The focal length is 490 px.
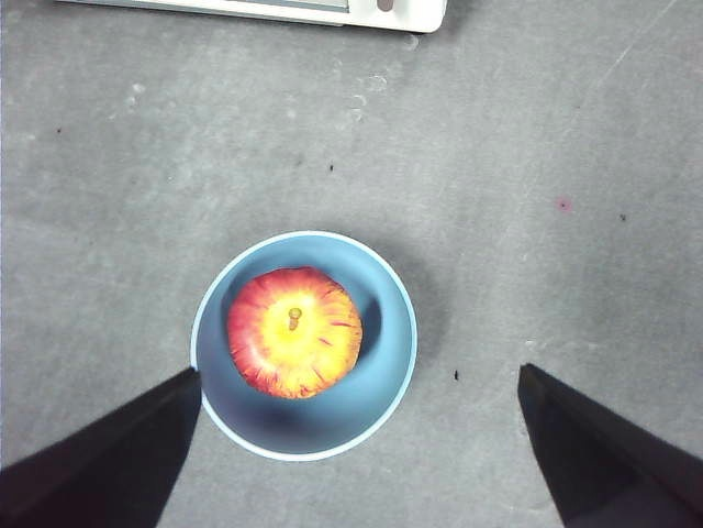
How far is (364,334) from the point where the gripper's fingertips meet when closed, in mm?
193

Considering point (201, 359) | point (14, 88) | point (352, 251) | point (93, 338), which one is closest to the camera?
point (201, 359)

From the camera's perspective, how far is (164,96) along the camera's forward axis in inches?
15.04

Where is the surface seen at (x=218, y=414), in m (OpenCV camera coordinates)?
(-0.073, 0.078, 0.254)

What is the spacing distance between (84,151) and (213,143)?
99 millimetres

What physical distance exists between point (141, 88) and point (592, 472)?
1.320 ft

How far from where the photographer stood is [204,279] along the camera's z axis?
1.099ft

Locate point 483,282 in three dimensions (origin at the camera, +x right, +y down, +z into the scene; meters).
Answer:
(0.080, 0.013, 0.319)

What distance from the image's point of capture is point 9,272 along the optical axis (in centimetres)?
34.8

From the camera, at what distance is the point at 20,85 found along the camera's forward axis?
39.7 centimetres

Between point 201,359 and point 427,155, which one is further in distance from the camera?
point 427,155

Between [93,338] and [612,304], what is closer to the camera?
[612,304]

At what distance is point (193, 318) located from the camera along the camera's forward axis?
1.074ft

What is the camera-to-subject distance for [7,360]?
328 mm

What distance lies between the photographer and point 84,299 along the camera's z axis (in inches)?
13.27

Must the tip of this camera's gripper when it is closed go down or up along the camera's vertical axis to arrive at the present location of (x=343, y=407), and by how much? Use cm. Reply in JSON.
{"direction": "down", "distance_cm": 5.2}

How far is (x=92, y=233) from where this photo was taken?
351mm

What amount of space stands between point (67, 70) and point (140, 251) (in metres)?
0.17

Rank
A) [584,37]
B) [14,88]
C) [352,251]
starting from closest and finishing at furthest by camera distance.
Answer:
[352,251], [584,37], [14,88]

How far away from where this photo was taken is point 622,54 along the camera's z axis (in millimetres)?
360

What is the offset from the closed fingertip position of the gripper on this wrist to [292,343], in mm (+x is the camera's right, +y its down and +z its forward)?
(-35, 12, 129)

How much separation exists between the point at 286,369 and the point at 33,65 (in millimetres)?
347

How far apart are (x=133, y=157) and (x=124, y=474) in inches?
12.83

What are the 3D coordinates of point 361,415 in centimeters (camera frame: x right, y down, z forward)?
(0.1, 8.0, 26.0)

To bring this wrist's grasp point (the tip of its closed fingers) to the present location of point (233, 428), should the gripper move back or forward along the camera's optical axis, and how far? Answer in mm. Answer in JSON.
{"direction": "forward", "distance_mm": 130}

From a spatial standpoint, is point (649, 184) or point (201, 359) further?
point (649, 184)

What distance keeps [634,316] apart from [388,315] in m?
0.15
